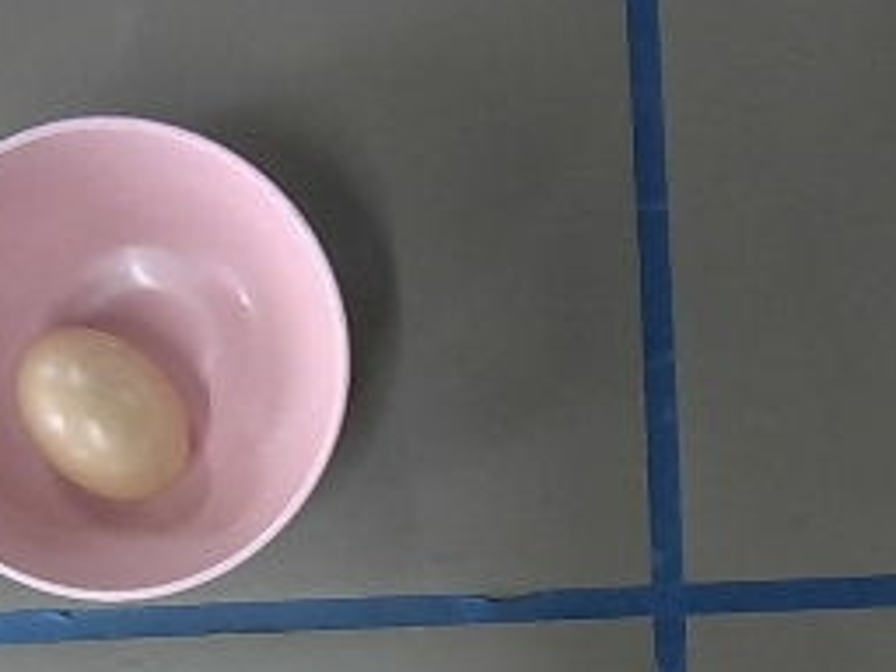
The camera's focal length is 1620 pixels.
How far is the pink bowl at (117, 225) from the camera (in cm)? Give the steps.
True size ≈ 13.4 cm
Opposite edges: (32, 130), (184, 585)
Size in pixels = sqrt((184 - 32)^2 + (585 - 130)^2) = 480 px
Distance from the camera = focal length * true size / size in pixels = 1620 * 13.4 / 480 = 45.2 cm
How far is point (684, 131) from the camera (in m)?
0.495
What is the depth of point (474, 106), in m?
0.497
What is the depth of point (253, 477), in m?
0.485
